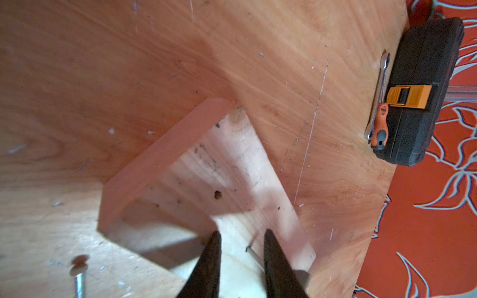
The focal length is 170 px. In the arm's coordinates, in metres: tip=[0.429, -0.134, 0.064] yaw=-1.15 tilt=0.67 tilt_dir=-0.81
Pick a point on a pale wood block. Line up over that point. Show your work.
Pale wood block: at (232, 167)
Where the gripper would land: (232, 229)
Offset right in the picture: about 0.001 m
Offset up in the picture: about 0.038 m
Picture right, in the arm's axes = (cos(yaw), sin(yaw)) = (cos(-1.15), sin(-1.15)) = (0.408, -0.913)
Picture up, in the arm's axes = (-sin(yaw), cos(yaw)) = (0.913, 0.408)
Move = offset right * picture right + offset up * picture up = 0.001 * (0.408, -0.913) + 0.038 * (0.913, 0.408) = (0.035, 0.015) m
Target = tip + move = (0.429, -0.134) + (0.035, 0.015) = (0.464, -0.119) m
Distance to move = sqrt(0.035^2 + 0.015^2) = 0.038 m
Lined up before moving (within 0.02 m)? 0.038 >= 0.02, so no
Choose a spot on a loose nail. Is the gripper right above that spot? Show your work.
Loose nail: at (80, 279)
Where the gripper would land: (232, 229)
Offset right in the picture: about -0.076 m
Offset up in the picture: about -0.018 m
Picture right, in the arm's axes = (cos(yaw), sin(yaw)) = (cos(-1.15), sin(-1.15)) = (0.408, -0.913)
Picture up, in the arm's axes = (-sin(yaw), cos(yaw)) = (0.913, 0.408)
Move = offset right * picture right + offset up * picture up = -0.076 * (0.408, -0.913) + (-0.018) * (0.913, 0.408) = (-0.047, 0.062) m
Target = tip + move = (0.429, -0.134) + (-0.047, 0.062) = (0.382, -0.072) m
Distance to move = sqrt((-0.047)^2 + 0.062^2) = 0.078 m
Lined up (within 0.02 m)? 0.078 >= 0.02, so no
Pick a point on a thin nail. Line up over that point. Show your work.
Thin nail: at (254, 255)
Where the gripper would land: (232, 229)
Offset right in the picture: about 0.019 m
Offset up in the picture: about -0.031 m
Picture right, in the arm's axes = (cos(yaw), sin(yaw)) = (cos(-1.15), sin(-1.15)) = (0.408, -0.913)
Picture up, in the arm's axes = (-sin(yaw), cos(yaw)) = (0.913, 0.408)
Move = offset right * picture right + offset up * picture up = 0.019 * (0.408, -0.913) + (-0.031) * (0.913, 0.408) = (-0.021, -0.030) m
Target = tip + move = (0.429, -0.134) + (-0.021, -0.030) = (0.408, -0.164) m
Distance to move = sqrt((-0.021)^2 + (-0.030)^2) = 0.037 m
Lined up before moving (within 0.02 m)? 0.037 >= 0.02, so no
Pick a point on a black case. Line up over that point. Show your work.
Black case: at (418, 90)
Where the gripper would land: (232, 229)
Offset right in the picture: about 0.391 m
Offset up in the picture: about 0.083 m
Picture right, in the arm's axes = (cos(yaw), sin(yaw)) = (cos(-1.15), sin(-1.15)) = (0.408, -0.913)
Picture up, in the arm's axes = (-sin(yaw), cos(yaw)) = (0.913, 0.408)
Move = offset right * picture right + offset up * picture up = 0.391 * (0.408, -0.913) + 0.083 * (0.913, 0.408) = (0.235, -0.323) m
Target = tip + move = (0.429, -0.134) + (0.235, -0.323) = (0.664, -0.457) m
Distance to move = sqrt(0.235^2 + (-0.323)^2) = 0.399 m
Lined up before moving (within 0.02 m)? 0.399 >= 0.02, so no
